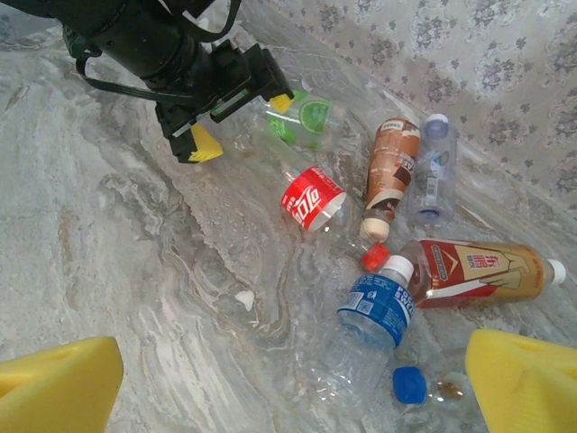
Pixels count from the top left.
**If a pointer moved straight across the picture from right to left, would it pass the loose blue cap at pixel 409,386 before the red label at pixel 312,198?**
yes

**If the loose blue cap at pixel 409,386 is the target, which direction of camera turn would correct the aim, right or left?**
right

**Poking the red label at pixel 312,198 so it drifts toward the red-and-gold label at pixel 478,269: right or left side, as the camera sees it?**
left

**A lid slides in horizontally and hides the blue label at pixel 375,312 only after hiding the red-and-gold label at pixel 478,269. From which side of the image does it enter: left or right?**
right

